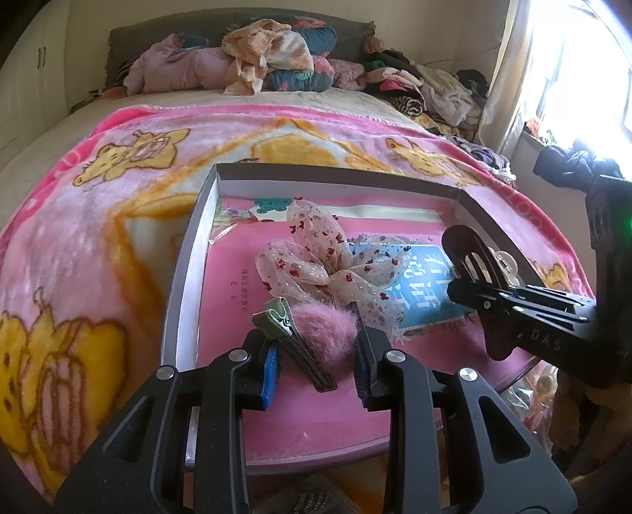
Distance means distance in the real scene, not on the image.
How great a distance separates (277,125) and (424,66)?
6.807 ft

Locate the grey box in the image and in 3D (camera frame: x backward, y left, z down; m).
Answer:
(185,253), at (-0.126, 0.074, 0.001)

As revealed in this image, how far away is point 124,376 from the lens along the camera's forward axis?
94 millimetres

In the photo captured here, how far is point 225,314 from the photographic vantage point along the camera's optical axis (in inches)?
5.51

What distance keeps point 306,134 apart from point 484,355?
1.380 ft

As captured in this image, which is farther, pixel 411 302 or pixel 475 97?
pixel 475 97

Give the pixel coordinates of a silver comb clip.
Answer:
(312, 502)

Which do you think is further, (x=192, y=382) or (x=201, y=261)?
(x=201, y=261)

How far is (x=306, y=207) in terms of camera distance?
0.169 metres

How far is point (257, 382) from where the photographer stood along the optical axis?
0.069m

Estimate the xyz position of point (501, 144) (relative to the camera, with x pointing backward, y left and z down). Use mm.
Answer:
(-1211, -1305, -748)

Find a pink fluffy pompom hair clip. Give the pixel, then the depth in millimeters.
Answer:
(324, 334), 87 millimeters

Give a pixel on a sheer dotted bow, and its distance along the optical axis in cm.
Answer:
[316, 257], 14.7 cm

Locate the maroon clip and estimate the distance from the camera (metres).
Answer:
[474,257], 0.149 metres

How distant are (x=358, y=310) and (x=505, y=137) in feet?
6.128

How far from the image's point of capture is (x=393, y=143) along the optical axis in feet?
1.527

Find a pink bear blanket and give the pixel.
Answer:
(98,221)

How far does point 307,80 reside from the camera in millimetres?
883

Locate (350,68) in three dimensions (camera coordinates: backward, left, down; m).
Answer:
(-1.241, -0.228, -1.190)

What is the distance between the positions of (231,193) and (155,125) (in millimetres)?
353

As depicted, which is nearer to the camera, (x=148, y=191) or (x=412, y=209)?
(x=148, y=191)

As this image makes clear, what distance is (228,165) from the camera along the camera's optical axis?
0.206 metres

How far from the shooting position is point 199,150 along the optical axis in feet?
0.999
